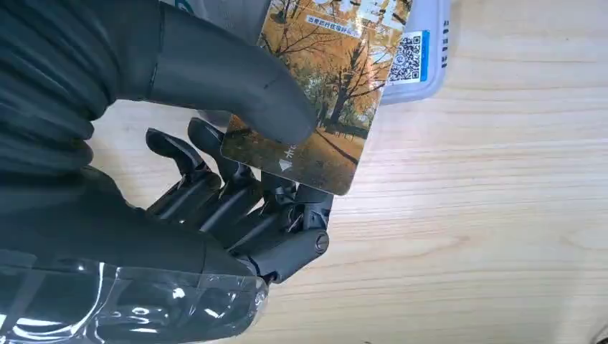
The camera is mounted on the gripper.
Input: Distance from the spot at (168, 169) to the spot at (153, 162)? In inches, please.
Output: 0.4 inches
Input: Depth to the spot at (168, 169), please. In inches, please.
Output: 8.7 inches
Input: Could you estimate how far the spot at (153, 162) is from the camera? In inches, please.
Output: 8.5 inches
